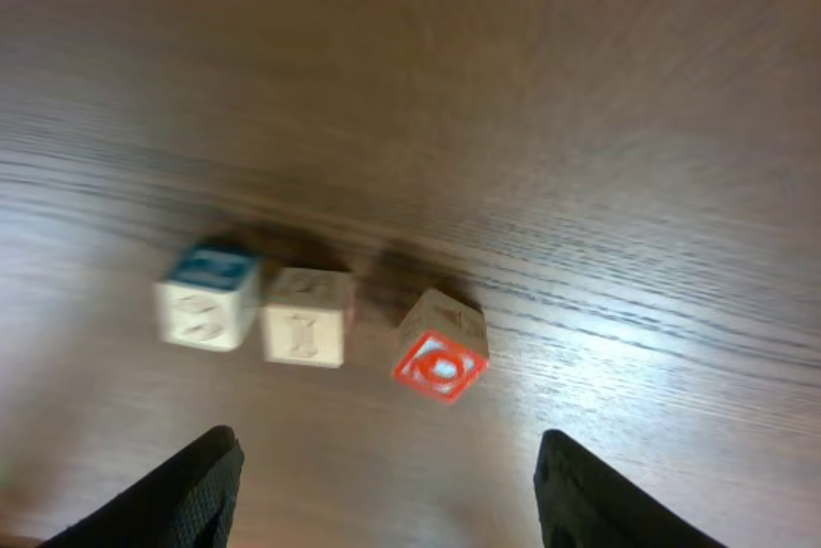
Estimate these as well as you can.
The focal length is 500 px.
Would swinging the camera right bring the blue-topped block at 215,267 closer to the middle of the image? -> No.
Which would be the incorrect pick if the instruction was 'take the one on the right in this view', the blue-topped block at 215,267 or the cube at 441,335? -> The blue-topped block.
